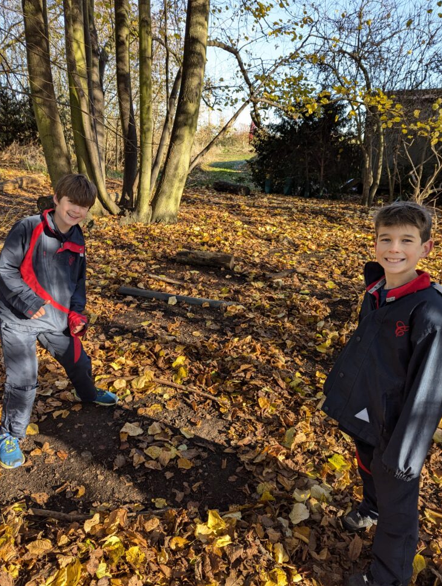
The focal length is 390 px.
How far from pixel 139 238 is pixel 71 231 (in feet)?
16.1

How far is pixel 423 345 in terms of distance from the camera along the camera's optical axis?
1432mm

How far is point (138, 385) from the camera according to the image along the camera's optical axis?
3.27 metres

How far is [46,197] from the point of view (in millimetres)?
8097

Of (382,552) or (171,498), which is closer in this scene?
(382,552)

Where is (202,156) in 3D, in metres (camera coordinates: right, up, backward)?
(-0.47, 3.43, -9.64)

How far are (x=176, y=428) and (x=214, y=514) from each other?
81cm

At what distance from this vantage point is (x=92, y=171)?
7803mm

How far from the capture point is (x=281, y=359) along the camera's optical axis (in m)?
3.61

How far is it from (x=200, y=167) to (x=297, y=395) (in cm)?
1974

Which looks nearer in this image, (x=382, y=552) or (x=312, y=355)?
(x=382, y=552)

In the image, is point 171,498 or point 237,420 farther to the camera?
point 237,420

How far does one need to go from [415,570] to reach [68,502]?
188cm

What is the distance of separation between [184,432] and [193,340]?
1.27 metres

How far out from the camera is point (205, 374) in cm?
342

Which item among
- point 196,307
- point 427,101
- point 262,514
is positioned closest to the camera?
point 262,514

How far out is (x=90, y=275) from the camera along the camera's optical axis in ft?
18.0

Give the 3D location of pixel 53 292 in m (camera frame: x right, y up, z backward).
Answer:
(-1.01, 0.01, -2.34)

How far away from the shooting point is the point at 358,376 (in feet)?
5.63

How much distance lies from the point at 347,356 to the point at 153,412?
5.78 ft

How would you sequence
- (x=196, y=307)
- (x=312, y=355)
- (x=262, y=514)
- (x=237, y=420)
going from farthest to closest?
(x=196, y=307) > (x=312, y=355) > (x=237, y=420) > (x=262, y=514)

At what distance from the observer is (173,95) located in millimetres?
9201

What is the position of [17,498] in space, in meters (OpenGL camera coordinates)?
(-1.17, -1.19, -2.25)
